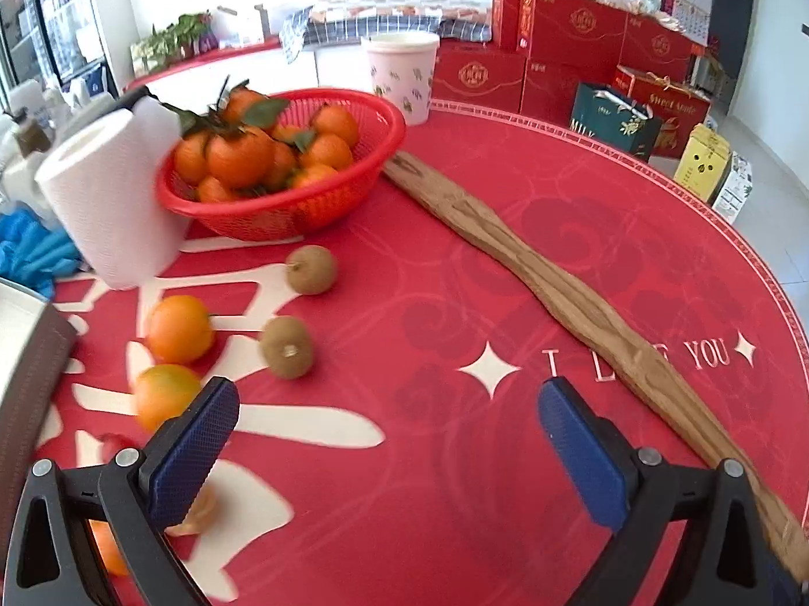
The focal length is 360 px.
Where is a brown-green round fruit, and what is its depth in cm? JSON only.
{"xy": [287, 352], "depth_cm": 14.4}
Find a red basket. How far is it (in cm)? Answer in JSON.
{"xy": [300, 211], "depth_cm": 17.9}
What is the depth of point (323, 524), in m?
0.113
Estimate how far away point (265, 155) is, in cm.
18.5
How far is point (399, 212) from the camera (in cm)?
22.9
